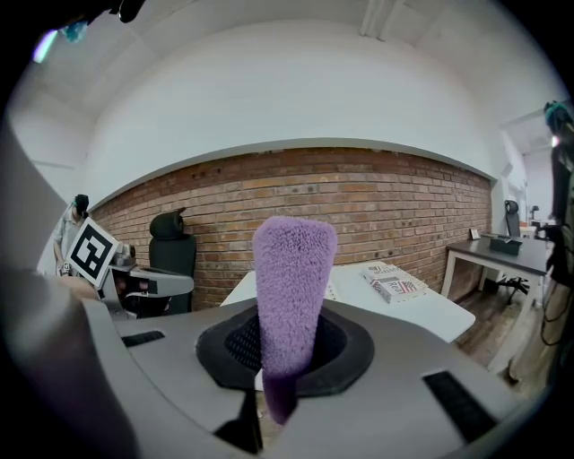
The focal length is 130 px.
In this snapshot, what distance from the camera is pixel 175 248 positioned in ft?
1.926

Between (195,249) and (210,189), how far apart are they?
0.403 m

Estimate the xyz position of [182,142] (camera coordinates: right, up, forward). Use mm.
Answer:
(-624, 504, 593)

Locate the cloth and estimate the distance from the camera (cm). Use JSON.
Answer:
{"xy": [290, 295], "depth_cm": 5.9}

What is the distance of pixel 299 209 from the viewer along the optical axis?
74.3 cm

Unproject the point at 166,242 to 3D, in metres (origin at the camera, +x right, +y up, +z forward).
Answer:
(-0.707, -0.081, 0.622)

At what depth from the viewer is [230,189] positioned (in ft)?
2.456

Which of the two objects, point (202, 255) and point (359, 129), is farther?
point (202, 255)

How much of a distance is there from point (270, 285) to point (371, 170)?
0.911m

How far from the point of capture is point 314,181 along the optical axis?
2.392 feet

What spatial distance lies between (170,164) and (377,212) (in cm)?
127.3

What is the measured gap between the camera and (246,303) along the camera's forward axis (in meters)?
0.080

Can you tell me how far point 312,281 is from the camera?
6.1 centimetres

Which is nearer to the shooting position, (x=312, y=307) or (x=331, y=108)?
(x=312, y=307)

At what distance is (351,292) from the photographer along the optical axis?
0.471 m

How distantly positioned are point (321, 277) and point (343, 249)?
75.7 centimetres

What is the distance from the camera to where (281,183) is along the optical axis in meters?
0.736

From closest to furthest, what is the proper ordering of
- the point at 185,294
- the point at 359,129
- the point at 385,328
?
the point at 385,328 → the point at 185,294 → the point at 359,129
